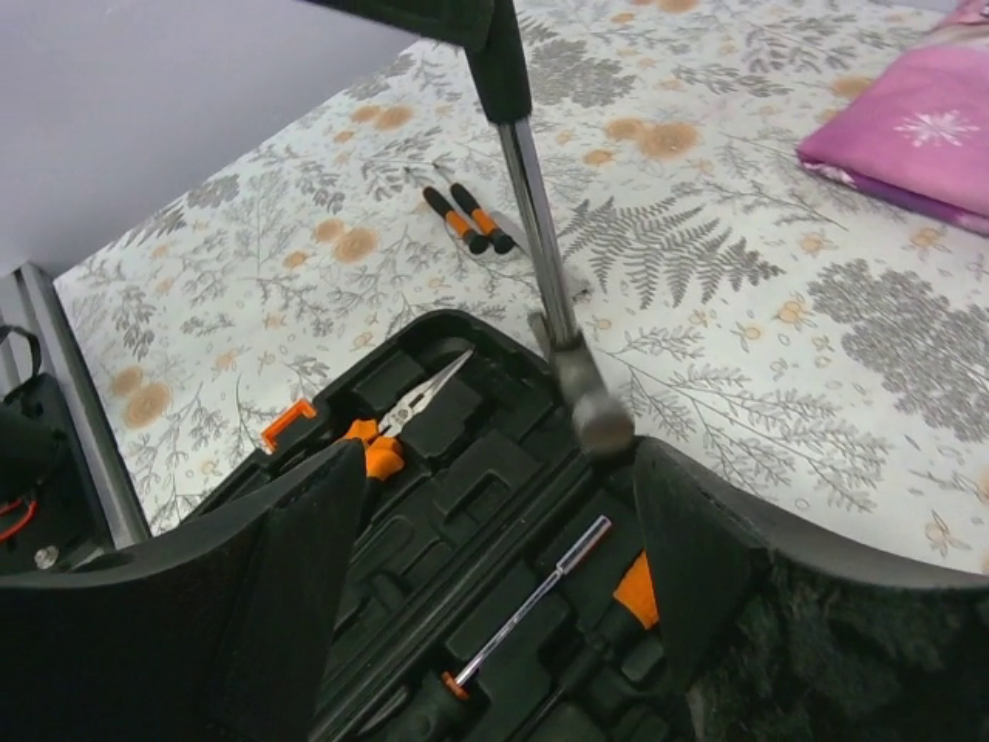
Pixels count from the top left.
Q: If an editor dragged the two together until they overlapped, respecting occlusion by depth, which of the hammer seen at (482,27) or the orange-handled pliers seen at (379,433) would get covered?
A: the orange-handled pliers
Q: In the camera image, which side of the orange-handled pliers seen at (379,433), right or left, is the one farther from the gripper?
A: left
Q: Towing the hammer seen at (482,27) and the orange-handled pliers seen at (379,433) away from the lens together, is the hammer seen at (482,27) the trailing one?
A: yes
